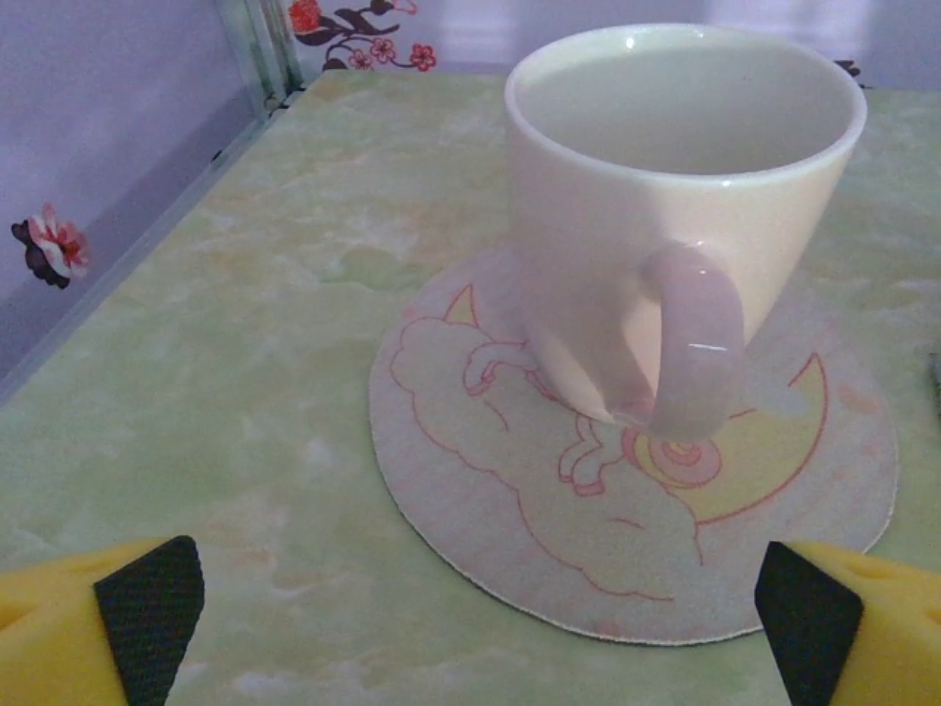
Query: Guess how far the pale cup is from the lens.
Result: ~0.111 meters
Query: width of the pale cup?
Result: ~0.073 meters
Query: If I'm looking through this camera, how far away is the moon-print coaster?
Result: ~0.199 meters
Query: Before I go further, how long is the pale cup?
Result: ~0.112 meters
